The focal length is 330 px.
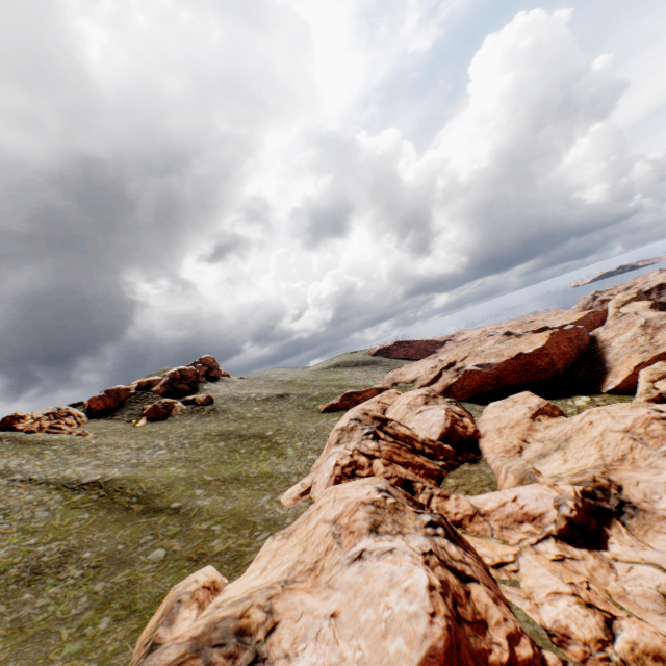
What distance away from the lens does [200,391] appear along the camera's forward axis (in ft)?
243

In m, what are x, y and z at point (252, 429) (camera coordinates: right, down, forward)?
(-13.30, 15.87, 54.91)

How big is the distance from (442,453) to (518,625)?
22.3m

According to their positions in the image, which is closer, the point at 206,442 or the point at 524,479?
the point at 524,479

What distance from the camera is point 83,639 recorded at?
19109mm

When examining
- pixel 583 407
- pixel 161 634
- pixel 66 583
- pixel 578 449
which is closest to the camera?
pixel 161 634

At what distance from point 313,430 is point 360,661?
1529 inches

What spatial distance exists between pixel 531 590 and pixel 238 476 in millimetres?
29068

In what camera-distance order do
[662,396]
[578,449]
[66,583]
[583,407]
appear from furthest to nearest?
1. [583,407]
2. [662,396]
3. [578,449]
4. [66,583]

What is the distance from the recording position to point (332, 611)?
16047 mm

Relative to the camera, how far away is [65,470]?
125ft

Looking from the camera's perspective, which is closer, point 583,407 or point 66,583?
point 66,583

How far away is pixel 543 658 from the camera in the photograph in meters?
16.0

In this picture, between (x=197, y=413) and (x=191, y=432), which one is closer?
(x=191, y=432)

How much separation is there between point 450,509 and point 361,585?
15.1 m

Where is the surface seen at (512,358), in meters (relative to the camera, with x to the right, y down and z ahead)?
(33.66, 4.78, 62.44)

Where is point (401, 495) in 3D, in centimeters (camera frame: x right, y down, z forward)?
(497, 1187, 2427)

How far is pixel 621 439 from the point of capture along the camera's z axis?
30141mm

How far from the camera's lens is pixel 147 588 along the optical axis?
74.3 ft

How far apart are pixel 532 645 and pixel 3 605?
3079cm

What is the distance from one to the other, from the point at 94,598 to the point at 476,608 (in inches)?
933

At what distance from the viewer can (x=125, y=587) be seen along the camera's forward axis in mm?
22750

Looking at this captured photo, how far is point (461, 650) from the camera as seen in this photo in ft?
42.1
